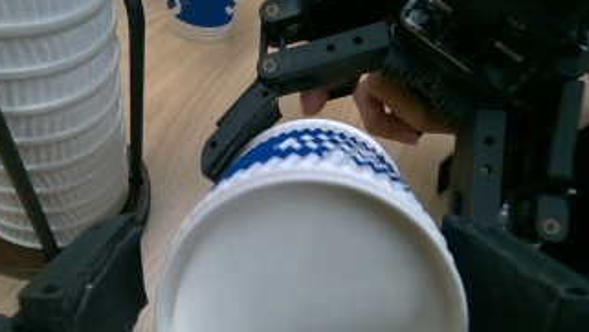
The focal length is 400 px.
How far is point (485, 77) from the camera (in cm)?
12.9
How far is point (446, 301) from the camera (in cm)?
6.9
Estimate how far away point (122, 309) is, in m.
0.083
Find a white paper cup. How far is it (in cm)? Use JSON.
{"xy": [312, 312], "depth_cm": 7.1}
